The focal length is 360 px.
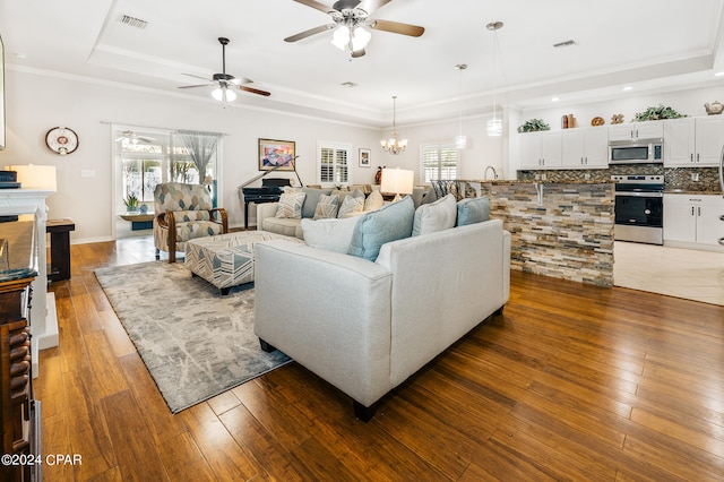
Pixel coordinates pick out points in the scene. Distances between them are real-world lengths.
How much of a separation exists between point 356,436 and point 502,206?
3748mm

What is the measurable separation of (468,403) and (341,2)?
3.05 metres

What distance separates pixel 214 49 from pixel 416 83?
11.3 ft

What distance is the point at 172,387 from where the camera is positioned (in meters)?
1.89

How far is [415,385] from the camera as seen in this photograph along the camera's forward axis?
195cm

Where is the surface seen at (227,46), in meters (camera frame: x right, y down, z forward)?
(-1.78, -2.57, 4.82)

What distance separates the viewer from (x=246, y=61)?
5.43m

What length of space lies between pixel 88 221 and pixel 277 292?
5.59 m

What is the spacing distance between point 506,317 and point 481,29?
3.45 m

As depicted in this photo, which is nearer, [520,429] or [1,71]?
[520,429]

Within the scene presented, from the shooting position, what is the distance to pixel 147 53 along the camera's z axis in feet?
16.8

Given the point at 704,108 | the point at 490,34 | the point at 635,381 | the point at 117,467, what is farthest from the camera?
the point at 704,108

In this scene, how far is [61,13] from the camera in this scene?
3555mm

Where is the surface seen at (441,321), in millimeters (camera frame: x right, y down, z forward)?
(447, 453, 2039)

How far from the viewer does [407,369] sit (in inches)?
70.7

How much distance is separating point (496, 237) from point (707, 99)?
19.7ft

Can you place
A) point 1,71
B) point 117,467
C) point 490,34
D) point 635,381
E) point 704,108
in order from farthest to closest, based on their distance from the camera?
point 704,108, point 490,34, point 1,71, point 635,381, point 117,467

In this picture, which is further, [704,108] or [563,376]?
[704,108]

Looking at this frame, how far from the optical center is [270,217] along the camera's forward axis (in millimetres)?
5625

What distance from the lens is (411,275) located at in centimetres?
176

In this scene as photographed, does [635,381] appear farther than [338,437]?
Yes

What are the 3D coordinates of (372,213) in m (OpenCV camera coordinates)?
(0.05, -0.14, 1.85)

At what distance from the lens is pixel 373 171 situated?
10414 mm
